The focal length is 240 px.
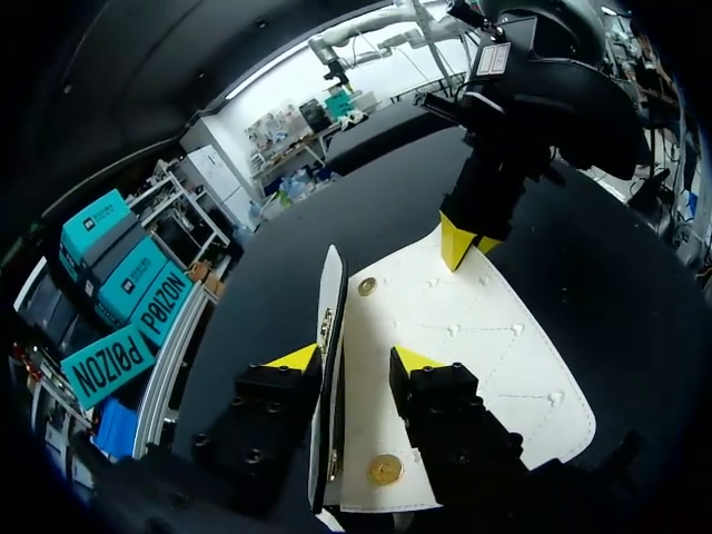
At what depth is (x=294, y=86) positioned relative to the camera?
130.67 inches

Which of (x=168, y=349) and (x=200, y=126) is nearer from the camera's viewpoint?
(x=168, y=349)

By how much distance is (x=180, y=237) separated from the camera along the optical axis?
2.477m

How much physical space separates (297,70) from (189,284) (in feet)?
14.218

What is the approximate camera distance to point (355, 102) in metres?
3.373

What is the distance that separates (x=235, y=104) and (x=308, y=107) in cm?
157.4

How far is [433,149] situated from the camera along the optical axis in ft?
1.533

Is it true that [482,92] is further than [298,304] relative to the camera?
No

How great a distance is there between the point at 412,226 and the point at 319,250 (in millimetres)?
163

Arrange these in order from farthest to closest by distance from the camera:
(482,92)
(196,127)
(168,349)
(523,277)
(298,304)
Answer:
(196,127), (168,349), (298,304), (523,277), (482,92)

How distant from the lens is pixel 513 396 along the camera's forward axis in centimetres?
10.9

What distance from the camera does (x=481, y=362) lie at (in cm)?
13.7

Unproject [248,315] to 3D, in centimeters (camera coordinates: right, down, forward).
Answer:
(-18.3, 8.6, 36.9)

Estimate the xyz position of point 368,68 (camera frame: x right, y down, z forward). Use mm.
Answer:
(229, -3395, 3007)

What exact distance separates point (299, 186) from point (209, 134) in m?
2.232

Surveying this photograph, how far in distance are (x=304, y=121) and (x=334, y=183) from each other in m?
4.049

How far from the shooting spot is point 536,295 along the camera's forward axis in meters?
0.148

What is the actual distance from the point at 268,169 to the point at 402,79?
2.970m

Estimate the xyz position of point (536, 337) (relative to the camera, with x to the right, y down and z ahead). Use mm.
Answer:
(128, 51, 124)

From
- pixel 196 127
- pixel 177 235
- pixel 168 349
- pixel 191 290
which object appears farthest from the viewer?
pixel 196 127

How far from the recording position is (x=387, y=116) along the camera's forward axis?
1.191 metres

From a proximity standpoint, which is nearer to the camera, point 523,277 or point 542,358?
point 542,358

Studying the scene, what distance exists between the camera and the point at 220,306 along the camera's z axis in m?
0.472
